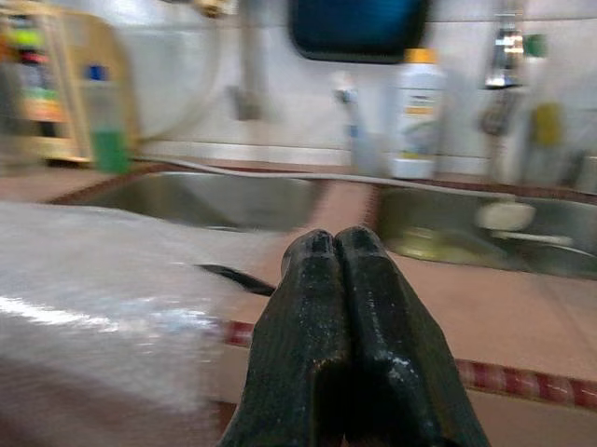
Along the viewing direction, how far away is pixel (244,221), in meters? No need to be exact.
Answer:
0.79
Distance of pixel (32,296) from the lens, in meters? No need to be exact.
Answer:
0.33
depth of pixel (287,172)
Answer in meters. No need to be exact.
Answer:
0.76
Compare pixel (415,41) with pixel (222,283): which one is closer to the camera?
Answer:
pixel (222,283)
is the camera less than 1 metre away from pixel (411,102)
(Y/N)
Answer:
Y
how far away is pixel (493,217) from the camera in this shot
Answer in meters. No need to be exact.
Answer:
0.66
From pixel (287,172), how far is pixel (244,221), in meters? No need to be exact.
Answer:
0.14
